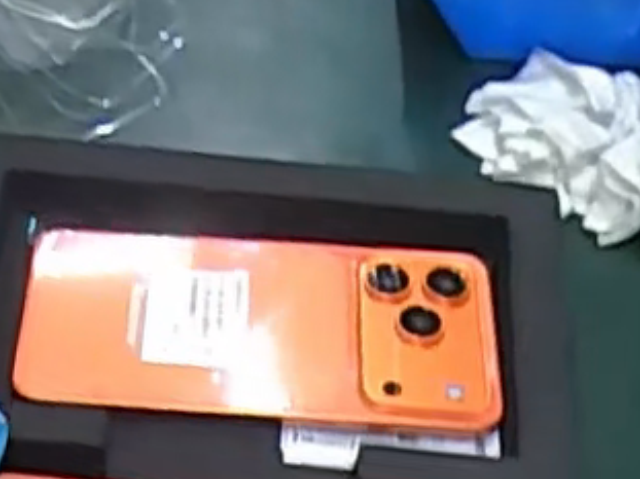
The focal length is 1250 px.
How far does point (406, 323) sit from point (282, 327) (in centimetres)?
4.3

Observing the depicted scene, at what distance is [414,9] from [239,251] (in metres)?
0.194

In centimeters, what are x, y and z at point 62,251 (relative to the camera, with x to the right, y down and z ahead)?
(-9.1, 0.4, 43.7)

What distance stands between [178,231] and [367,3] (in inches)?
7.24

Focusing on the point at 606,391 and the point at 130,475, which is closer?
the point at 130,475

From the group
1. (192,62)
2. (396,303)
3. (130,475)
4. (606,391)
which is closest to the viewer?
(130,475)

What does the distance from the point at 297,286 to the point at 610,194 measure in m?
0.134

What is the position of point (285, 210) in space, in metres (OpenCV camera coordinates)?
(-0.013, -0.010, 0.457)

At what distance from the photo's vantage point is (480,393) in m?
0.424

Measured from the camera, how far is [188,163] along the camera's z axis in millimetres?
465

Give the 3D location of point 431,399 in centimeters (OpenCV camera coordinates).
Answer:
(3.7, 5.3, 41.9)

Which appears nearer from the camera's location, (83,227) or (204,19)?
(83,227)

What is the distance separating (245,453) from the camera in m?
0.408

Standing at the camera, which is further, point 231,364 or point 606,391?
point 606,391

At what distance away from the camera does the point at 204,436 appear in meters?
0.408

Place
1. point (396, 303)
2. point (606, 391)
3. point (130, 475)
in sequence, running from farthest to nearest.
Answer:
1. point (606, 391)
2. point (396, 303)
3. point (130, 475)

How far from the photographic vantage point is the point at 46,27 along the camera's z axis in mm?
540

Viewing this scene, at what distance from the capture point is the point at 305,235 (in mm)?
457

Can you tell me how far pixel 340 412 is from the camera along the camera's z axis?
0.415 m

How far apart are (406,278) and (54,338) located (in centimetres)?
12.6

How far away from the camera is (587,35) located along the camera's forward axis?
1.822 feet

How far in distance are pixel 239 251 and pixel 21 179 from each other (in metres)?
0.083

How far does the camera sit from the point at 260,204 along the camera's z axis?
1.500 ft
